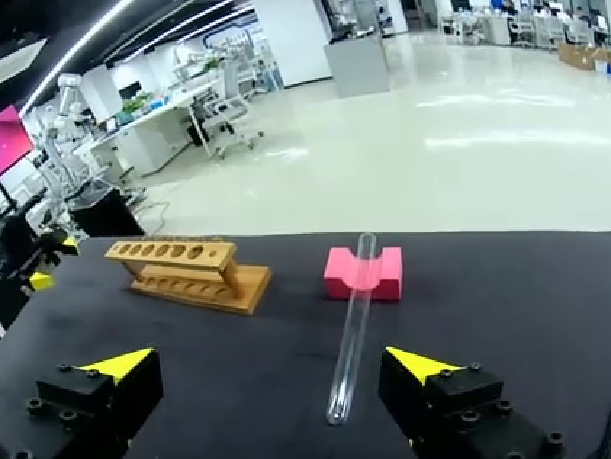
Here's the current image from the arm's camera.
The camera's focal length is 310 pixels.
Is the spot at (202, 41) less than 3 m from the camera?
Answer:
nope
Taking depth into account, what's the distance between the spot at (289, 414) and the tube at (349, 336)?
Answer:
~0.10 m
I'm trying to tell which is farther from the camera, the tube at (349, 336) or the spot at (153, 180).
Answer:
the spot at (153, 180)
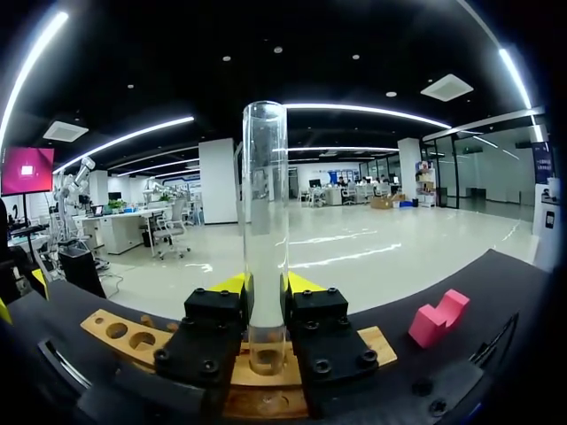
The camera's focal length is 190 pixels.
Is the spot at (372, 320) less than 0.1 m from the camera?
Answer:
nope
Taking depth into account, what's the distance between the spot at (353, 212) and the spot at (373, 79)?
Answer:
~3.55 m
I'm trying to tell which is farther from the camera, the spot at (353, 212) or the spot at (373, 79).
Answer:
the spot at (353, 212)
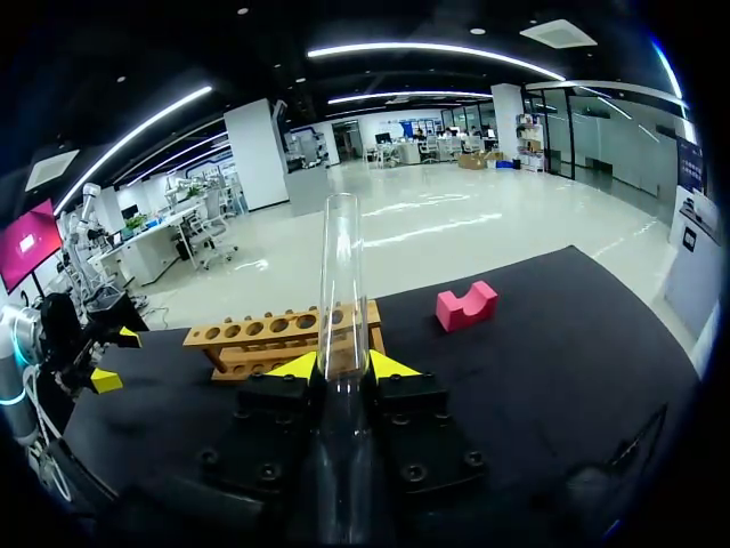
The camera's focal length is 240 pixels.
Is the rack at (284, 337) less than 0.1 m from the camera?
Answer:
nope
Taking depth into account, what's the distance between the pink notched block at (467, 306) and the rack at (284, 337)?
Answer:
~0.24 m
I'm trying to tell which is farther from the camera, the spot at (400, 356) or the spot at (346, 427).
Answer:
the spot at (400, 356)
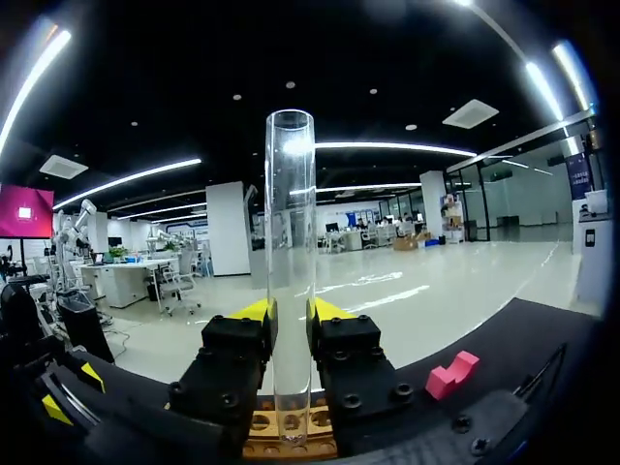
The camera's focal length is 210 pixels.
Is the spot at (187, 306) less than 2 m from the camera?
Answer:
nope
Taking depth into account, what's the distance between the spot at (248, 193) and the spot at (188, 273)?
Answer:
~2.89 m
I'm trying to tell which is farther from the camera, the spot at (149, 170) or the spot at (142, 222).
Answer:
the spot at (142, 222)
